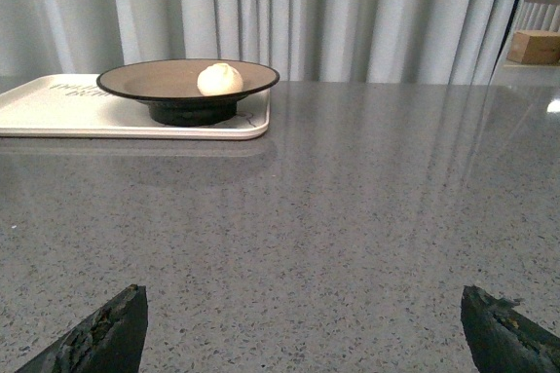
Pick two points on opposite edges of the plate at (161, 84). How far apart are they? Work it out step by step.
Actual size ≈ 15.7 cm
Edges: (109, 93), (254, 93)
Size in the image = 254 - 109 = 145 px
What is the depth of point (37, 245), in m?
0.262
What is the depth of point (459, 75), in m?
0.688
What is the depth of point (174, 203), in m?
0.315
